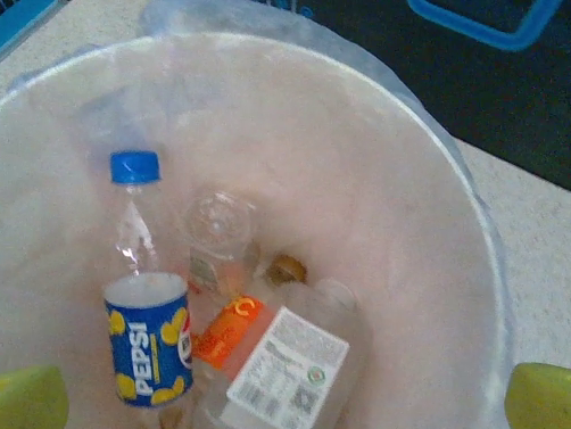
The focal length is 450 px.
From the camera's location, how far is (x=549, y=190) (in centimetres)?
53.8

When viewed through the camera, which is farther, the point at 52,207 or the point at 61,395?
the point at 52,207

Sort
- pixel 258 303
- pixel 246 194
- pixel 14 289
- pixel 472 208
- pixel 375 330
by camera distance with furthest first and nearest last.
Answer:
pixel 258 303 → pixel 246 194 → pixel 375 330 → pixel 14 289 → pixel 472 208

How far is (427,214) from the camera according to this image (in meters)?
0.226

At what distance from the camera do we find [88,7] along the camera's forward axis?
0.665m

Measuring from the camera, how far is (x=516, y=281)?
19.21 inches

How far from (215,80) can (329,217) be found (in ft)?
0.450

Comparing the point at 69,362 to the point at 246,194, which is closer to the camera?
the point at 69,362

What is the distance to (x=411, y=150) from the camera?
0.722 ft

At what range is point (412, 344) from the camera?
0.248 meters

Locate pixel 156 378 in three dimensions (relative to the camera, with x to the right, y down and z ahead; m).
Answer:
(-0.088, 0.112, 0.299)

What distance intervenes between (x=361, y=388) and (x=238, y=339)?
0.106 meters

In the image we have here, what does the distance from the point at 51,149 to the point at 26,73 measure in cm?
4.1

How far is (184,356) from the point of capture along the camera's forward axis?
314 mm

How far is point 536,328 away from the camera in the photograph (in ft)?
1.529

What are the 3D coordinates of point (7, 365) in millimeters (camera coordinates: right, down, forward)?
(-153, 83, 238)

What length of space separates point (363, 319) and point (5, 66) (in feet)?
1.962

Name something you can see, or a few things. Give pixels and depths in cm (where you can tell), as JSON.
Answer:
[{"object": "white-labelled bottle", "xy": [282, 381], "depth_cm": 31.1}, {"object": "blue-capped pepsi bottle", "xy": [146, 330], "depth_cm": 28.8}, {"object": "clear bag", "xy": [447, 171]}]
